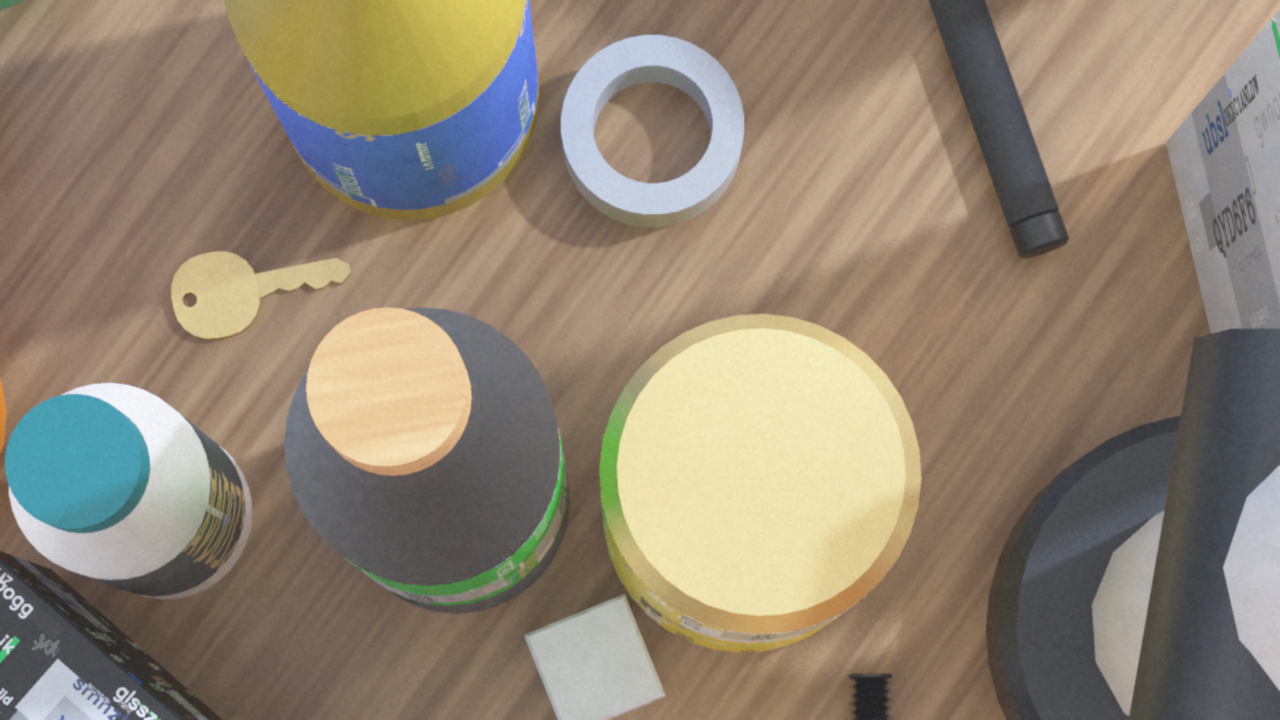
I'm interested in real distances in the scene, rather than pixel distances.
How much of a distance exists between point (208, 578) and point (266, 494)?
0.101 feet

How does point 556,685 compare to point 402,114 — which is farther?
point 556,685

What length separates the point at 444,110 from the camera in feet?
2.20

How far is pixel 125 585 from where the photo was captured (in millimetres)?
709

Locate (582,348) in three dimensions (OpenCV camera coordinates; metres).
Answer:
(-0.015, -0.003, 0.778)

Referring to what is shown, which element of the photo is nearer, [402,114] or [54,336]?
[402,114]

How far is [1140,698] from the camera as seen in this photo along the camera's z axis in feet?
1.92

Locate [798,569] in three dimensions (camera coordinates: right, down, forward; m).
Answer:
(0.036, 0.048, 0.660)

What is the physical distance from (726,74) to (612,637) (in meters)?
0.15

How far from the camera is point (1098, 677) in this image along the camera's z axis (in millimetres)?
731

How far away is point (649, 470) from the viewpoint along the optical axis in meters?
0.66

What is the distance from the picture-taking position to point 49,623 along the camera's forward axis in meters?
0.69

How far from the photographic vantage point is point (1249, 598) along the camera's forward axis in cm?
54.4

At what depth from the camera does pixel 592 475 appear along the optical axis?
773mm

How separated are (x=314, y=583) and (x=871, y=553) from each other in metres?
0.18

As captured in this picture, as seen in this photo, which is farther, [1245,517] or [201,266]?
[201,266]
